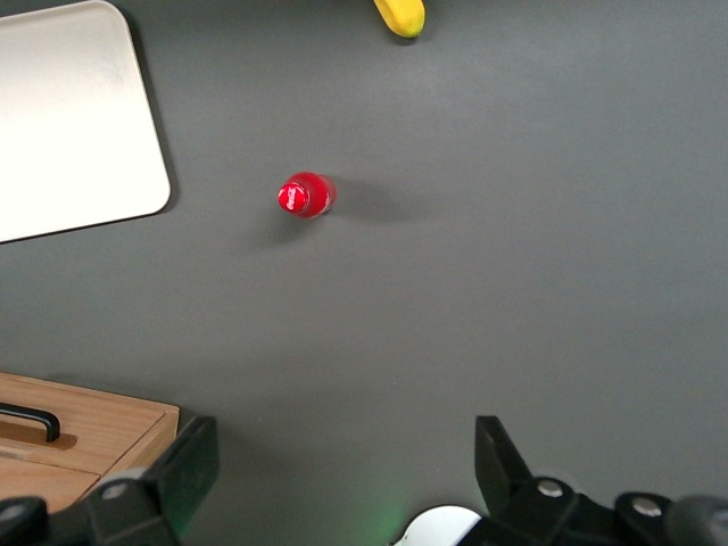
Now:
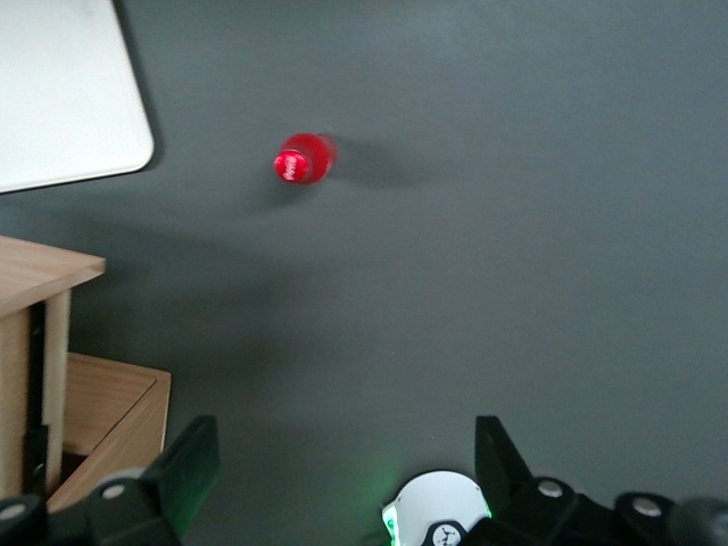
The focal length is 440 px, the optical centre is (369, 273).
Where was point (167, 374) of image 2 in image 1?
[175, 408]
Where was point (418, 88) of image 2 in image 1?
[408, 132]
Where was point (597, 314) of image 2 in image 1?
[592, 339]
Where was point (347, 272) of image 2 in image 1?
[348, 303]
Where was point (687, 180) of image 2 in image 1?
[664, 208]
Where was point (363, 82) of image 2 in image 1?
[358, 129]
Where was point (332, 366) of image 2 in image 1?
[336, 397]
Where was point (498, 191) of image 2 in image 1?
[487, 223]
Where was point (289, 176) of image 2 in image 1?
[290, 206]
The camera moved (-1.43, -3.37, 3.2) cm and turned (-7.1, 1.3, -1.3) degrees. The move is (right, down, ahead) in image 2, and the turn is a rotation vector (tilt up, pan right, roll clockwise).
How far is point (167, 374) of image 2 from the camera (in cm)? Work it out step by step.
Match in image 1: (175, 408)
Lens distortion: small
With the camera's turn undone = (175, 408) rotated by (7.1, -1.3, 1.3) degrees = (166, 347)
Shift in y = 347 - 374 = -27 px
Pixels from centre = 347 - 273 = 74 px
Depth = (focal length × move down - pixels from centre × move ahead) / shift = (440 × (-3.37) - 74 × 3.2) / (-27) = (-1482.8 - 236.8) / (-27) = -1719.6 / (-27) = 63.7 cm
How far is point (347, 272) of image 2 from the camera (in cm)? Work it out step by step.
Match in image 1: (348, 303)
Lens distortion: small
With the camera's turn undone = (348, 303) rotated by (7.1, -1.3, 1.3) degrees = (338, 248)
Shift in y = 248 - 272 = -24 px
Pixels from centre = 248 - 273 = -25 px
Depth = (focal length × move down - pixels from centre × move ahead) / shift = (440 × (-3.37) - (-25) × 3.2) / (-24) = (-1482.8 - (-80)) / (-24) = -1402.8 / (-24) = 58.4 cm
